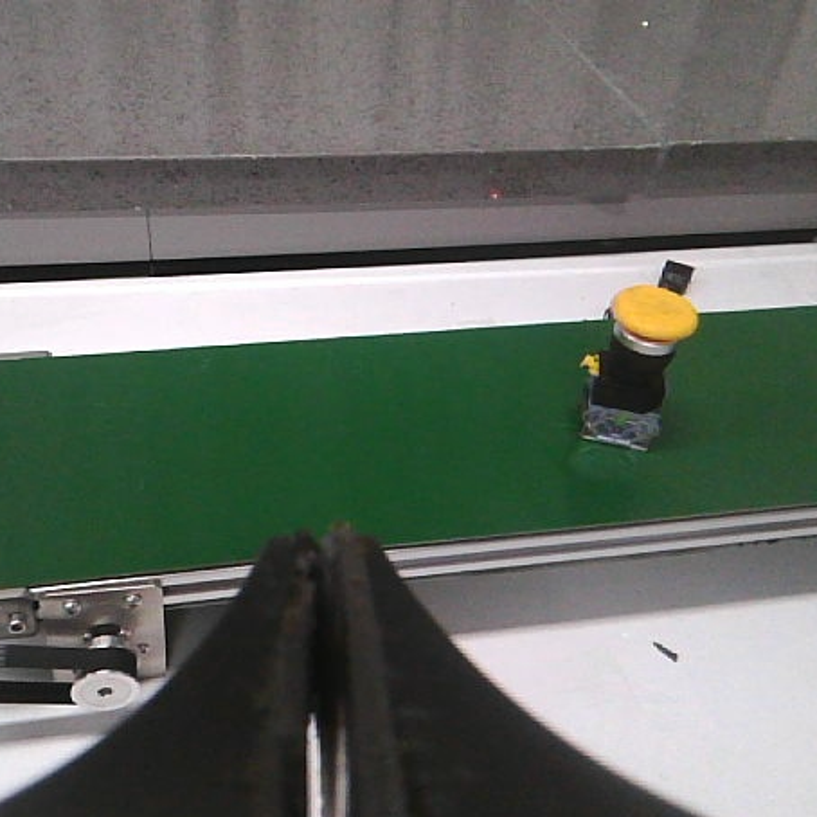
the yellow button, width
My estimate is 36 mm.
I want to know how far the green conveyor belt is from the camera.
I'd say 408 mm.
